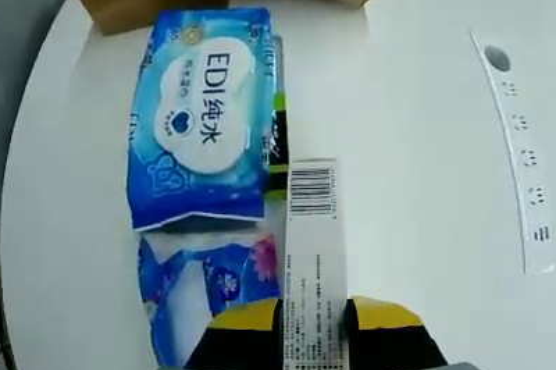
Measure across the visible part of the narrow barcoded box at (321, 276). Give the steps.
Real size ~ 2.6 cm
Edge pixels: (285, 276), (346, 276)
Size in the image = 346 - 285 = 61 px
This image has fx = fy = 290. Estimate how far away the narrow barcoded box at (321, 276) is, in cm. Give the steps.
Depth = focal length * real size / size in the image = 290 * 2.6 / 61 = 12.4 cm
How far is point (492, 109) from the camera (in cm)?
26.7
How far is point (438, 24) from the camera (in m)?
0.291
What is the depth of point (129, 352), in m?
0.173
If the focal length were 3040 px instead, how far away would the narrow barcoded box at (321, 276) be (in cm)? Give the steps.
Depth = focal length * real size / size in the image = 3040 * 2.6 / 61 = 129.6 cm
